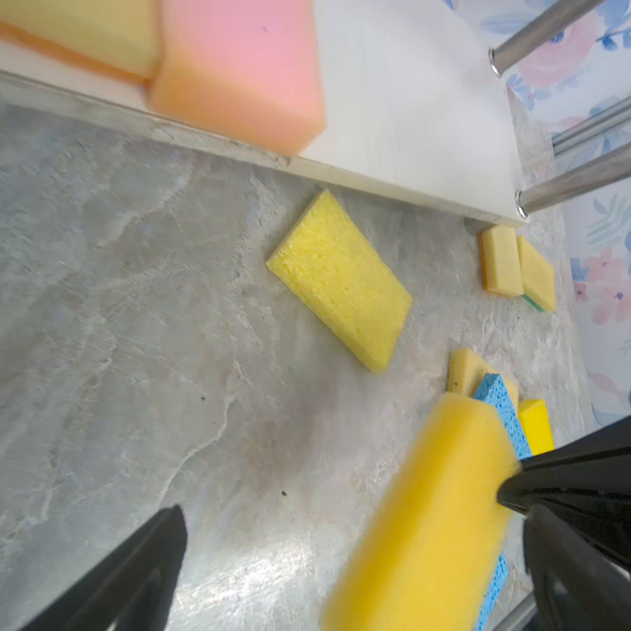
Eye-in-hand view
**Using the pale yellow sponge near x=327, y=264 as the anchor, say whether the blue sponge near x=489, y=386 is right or left of it in the image.**
Right

**what move in the camera's directions, left/right, up/down and forward/back, gets the orange-backed sponge near x=415, y=579 to where the pale yellow sponge near x=327, y=264 is? [inches]**
Left: 1.7 inches, up: 5.3 inches, forward: 4.9 inches

**If the robot picked up the orange-backed sponge near x=415, y=579 and carried it to the blue sponge near x=489, y=386, would that object end up farther from the camera or closer to it than where it started?**
Farther

**Should the pale yellow sponge near x=327, y=264 go down or up in the frame in order to reach the blue sponge near x=489, y=386?**
Down

